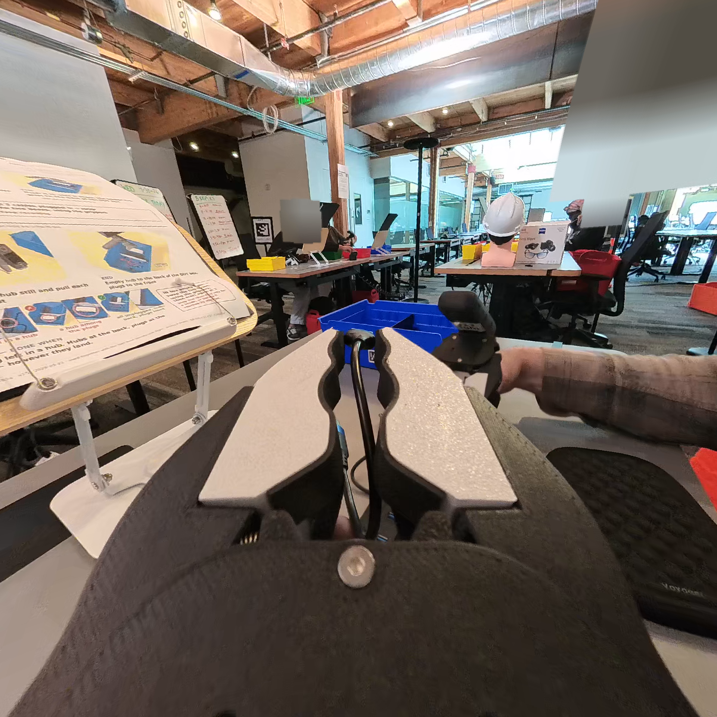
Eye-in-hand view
> Tell me by how much pixel (219, 372) is farther from the camera than pixel (374, 601). Reply in plain English.
Pixel (219, 372) is 242.0 cm farther back.
> Tell me by how much pixel (704, 698) is farther from the camera than pixel (421, 481). Reply in plain English.
Pixel (704, 698) is 12.1 cm farther back.
> Tell me by how much pixel (42, 103) is farther from the camera than pixel (67, 608). Reply in plain English.
Pixel (42, 103) is 286.1 cm farther back.
> I want to know how far pixel (3, 31) is from the camera. Reply in plain English.
I'd estimate 278.0 cm.
> In three-dimensional space, how far apart are pixel (67, 608) and pixel (374, 601)? Reply in plain English.
Estimated: 36.6 cm.
